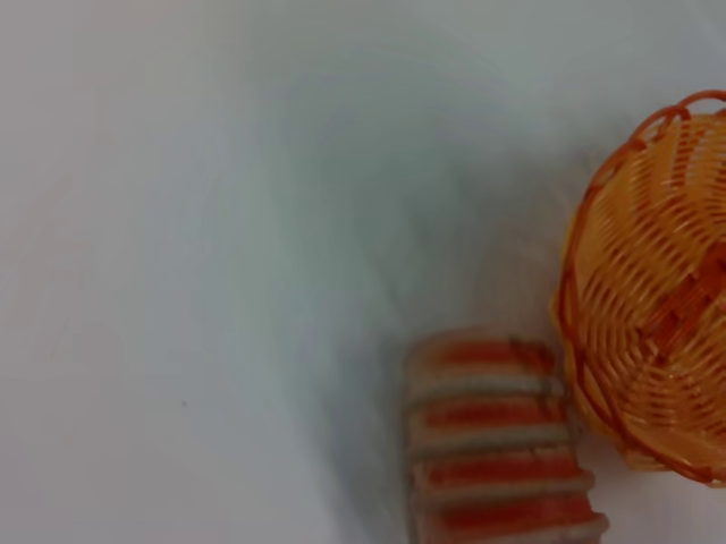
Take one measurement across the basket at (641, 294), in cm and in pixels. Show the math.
True span ≈ 12.3 cm
Opposite edges: (639, 126), (639, 468)
Apparent span = 468 - 126 = 342 px
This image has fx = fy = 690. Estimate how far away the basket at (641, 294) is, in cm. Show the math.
Depth = focal length · true span / apparent span = 690 · 12.3 / 342 = 24.8 cm
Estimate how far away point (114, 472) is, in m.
0.211
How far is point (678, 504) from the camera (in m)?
0.264
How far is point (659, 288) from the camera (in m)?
0.278
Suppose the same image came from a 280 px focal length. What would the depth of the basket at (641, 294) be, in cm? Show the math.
Depth = focal length · true span / apparent span = 280 · 12.3 / 342 = 10.1 cm
